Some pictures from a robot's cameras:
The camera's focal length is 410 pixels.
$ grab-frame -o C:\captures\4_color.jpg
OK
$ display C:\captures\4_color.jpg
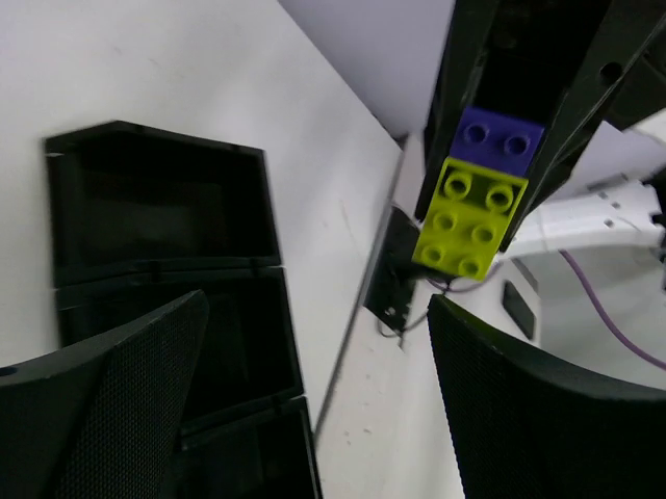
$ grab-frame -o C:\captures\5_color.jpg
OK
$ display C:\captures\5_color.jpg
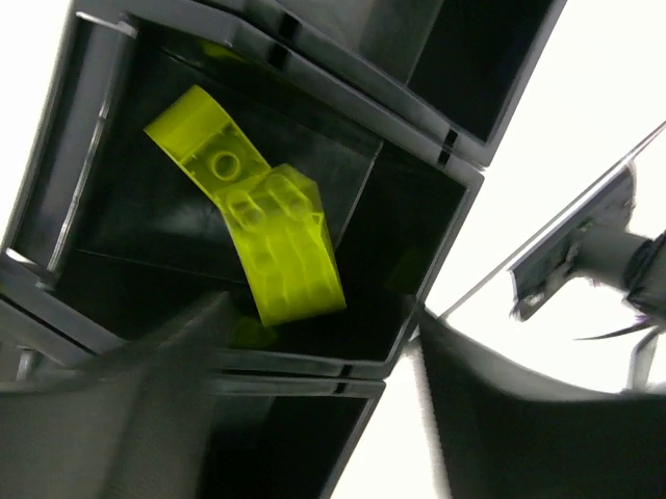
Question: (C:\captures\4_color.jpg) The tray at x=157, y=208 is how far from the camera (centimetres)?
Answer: 39.6

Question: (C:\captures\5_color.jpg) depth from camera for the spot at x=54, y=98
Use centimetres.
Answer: 13.9

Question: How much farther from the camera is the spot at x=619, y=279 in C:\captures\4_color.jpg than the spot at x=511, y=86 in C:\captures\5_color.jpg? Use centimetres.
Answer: 89.3

